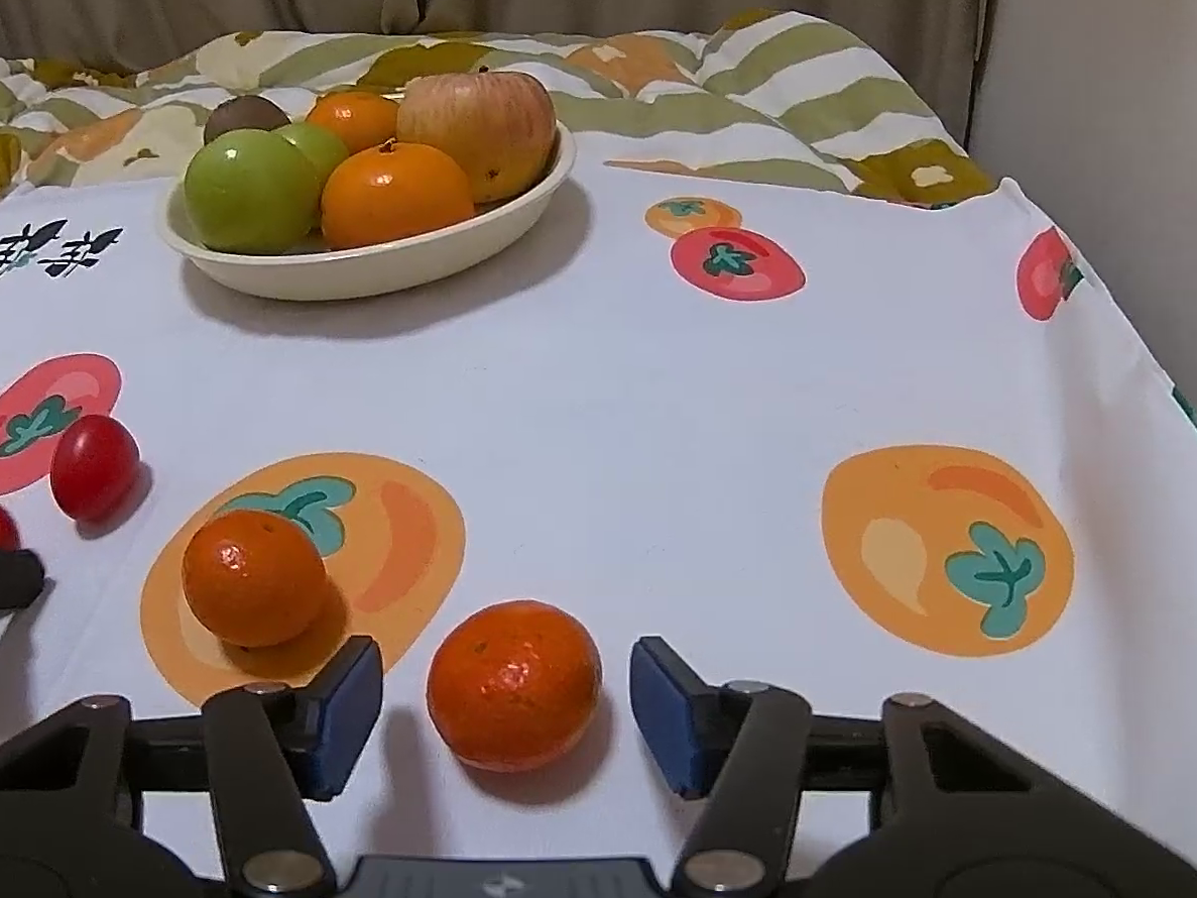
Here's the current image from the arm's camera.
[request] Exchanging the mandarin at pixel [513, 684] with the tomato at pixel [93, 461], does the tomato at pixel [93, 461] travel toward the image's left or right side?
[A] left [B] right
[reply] B
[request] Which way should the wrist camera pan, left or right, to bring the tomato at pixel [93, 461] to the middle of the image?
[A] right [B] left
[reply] B
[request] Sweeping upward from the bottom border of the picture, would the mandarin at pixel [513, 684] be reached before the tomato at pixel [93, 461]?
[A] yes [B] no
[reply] A
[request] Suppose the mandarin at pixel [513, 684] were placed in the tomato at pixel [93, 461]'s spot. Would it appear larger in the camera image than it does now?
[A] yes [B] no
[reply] B
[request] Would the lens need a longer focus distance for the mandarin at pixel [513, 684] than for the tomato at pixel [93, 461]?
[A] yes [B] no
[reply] B
